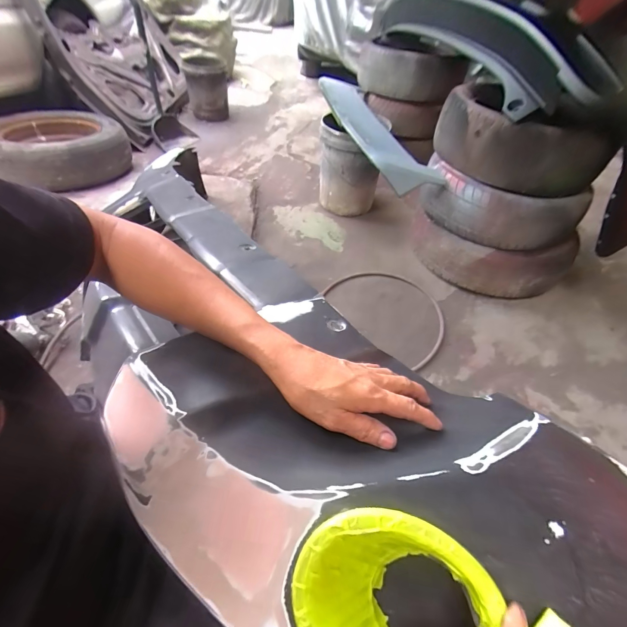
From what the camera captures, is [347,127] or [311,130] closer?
[347,127]

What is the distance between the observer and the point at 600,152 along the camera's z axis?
0.829 m

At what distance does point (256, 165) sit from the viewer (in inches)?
68.22

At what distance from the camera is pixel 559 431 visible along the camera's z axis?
1.151 ft

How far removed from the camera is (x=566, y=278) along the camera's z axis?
3.894 ft

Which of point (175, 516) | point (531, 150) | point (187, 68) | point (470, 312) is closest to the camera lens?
point (175, 516)

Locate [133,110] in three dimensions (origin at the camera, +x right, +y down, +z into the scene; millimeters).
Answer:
(-1021, -1152, 1774)

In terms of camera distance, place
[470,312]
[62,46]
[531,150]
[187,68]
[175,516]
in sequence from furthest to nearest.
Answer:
1. [187,68]
2. [62,46]
3. [470,312]
4. [531,150]
5. [175,516]

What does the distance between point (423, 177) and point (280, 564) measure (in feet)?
3.456

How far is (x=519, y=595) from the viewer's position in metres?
0.252

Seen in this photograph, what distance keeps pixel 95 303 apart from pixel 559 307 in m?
1.372

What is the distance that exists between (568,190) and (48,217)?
1.280 m

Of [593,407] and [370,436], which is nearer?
[370,436]

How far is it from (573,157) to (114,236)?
1095 mm

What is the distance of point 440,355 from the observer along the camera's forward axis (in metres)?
1.031

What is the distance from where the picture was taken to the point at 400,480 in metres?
0.271

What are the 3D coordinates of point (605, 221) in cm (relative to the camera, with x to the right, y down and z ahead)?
(82.8, -26.2, 88.7)

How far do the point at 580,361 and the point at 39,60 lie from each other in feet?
8.495

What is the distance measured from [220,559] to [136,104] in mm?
2290

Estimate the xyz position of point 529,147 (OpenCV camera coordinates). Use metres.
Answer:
(0.597, -0.458, 0.862)

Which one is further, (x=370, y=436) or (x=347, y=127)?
(x=347, y=127)

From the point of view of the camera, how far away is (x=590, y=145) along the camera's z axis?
31.70 inches

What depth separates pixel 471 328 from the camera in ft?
3.567
